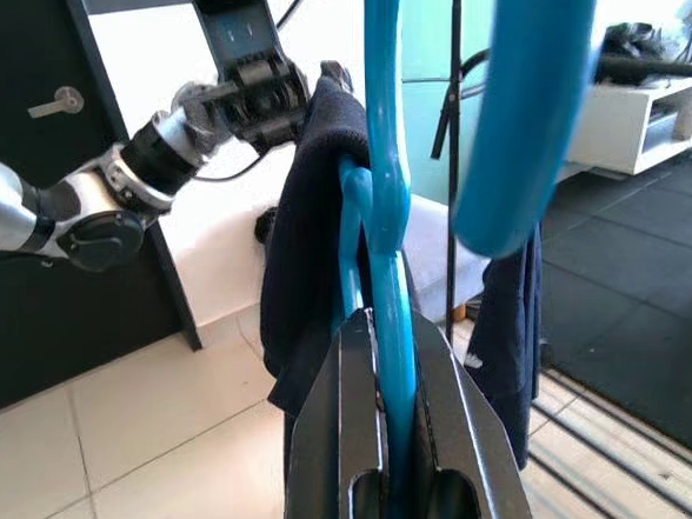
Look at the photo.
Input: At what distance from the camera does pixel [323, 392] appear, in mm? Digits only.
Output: 75
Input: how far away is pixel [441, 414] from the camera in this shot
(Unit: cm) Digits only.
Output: 7.0
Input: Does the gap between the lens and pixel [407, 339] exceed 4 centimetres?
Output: yes
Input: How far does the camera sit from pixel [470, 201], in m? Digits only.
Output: 0.062
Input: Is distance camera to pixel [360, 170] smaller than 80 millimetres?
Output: no
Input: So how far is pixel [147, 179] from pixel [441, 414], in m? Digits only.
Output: 0.361
